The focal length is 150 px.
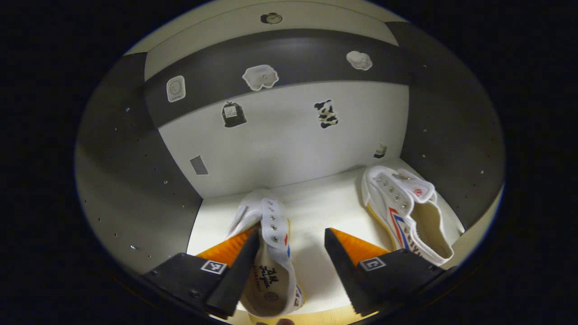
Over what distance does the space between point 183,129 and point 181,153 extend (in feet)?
0.176

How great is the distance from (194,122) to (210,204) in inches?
7.94

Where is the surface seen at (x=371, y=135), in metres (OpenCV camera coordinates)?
(0.161, -0.066, 0.250)

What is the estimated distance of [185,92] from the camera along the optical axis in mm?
154

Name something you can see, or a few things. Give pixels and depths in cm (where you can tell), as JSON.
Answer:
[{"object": "white canvas sneaker", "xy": [268, 253]}, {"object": "cabinet shelf", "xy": [334, 205], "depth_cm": 23.3}]

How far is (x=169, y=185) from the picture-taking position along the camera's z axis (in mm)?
186

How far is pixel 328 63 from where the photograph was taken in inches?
6.37

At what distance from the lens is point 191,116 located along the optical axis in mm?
181

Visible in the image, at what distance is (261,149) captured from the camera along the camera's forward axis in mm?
240

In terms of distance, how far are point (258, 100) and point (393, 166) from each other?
1.051 ft

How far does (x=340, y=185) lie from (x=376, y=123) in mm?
156

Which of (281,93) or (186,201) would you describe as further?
(186,201)

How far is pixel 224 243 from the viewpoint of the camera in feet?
0.338

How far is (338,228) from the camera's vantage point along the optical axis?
192mm

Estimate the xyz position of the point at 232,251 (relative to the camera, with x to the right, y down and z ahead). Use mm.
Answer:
(-47, 80, 92)

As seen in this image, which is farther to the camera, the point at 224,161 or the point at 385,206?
the point at 224,161

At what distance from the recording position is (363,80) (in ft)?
0.591

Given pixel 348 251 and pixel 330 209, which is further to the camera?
pixel 330 209
